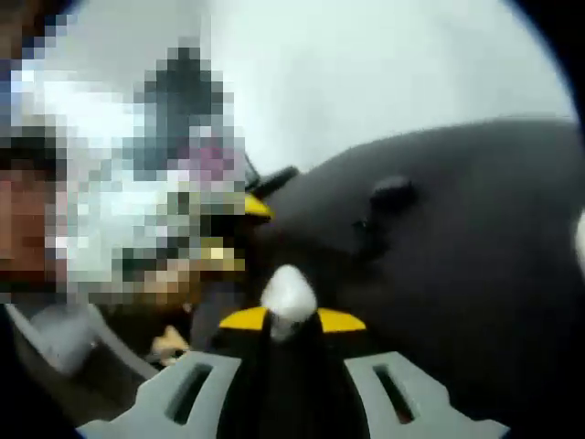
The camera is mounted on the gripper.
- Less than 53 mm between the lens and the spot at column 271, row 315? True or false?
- false
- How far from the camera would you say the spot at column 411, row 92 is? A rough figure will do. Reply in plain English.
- In camera coordinates, the spot at column 411, row 92 has a depth of 39 cm.
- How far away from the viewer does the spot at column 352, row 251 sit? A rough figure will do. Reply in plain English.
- The distance from the camera to the spot at column 352, row 251 is 18 cm.
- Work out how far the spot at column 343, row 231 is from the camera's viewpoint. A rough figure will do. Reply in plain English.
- The depth of the spot at column 343, row 231 is 22 cm.
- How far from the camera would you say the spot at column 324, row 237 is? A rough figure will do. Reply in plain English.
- The z-distance from the camera to the spot at column 324, row 237 is 23 cm.
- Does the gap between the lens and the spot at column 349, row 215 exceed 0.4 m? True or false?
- false
